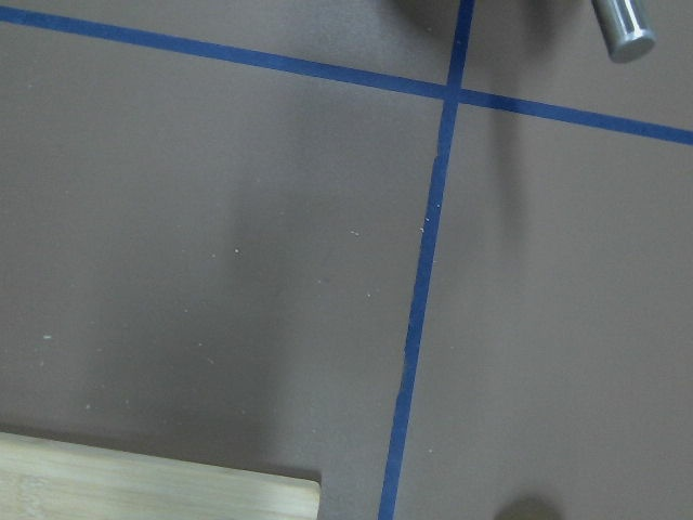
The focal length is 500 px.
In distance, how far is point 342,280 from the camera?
330mm

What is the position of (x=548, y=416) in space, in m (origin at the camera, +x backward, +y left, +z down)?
(-0.333, -0.133, 0.105)

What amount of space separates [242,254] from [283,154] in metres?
0.07

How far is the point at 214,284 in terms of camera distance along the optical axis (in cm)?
32.5

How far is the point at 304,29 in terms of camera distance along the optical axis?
1.100 ft

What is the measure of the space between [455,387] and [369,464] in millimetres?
75

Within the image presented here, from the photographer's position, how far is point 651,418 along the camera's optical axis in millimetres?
337

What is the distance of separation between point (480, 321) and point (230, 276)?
0.17m

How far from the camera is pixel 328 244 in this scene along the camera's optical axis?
1.083 ft

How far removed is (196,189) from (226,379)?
125mm

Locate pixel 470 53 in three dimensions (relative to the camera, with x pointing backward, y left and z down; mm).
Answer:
(-341, -83, -139)

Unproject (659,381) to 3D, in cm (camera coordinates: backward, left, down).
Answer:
(-33.8, -21.1, 8.4)

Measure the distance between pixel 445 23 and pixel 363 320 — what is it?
0.685ft

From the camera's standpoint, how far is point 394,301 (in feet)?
1.08

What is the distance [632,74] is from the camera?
0.35 m

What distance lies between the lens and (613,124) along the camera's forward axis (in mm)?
343

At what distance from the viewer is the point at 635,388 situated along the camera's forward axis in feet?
1.11

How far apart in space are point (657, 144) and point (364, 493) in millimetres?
308
